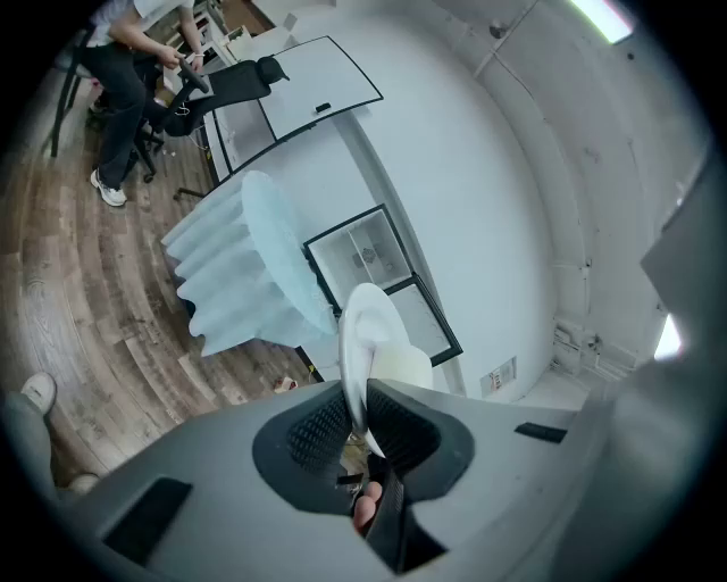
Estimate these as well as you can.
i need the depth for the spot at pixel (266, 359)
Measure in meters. About 1.149 meters.
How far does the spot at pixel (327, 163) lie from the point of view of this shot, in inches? About 48.3 inches.
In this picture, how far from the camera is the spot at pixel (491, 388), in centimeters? About 165.6 centimeters.
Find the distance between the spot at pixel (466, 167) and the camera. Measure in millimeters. About 1164 millimeters.
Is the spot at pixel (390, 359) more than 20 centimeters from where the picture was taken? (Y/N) N.
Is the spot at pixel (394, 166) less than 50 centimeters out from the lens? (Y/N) N.
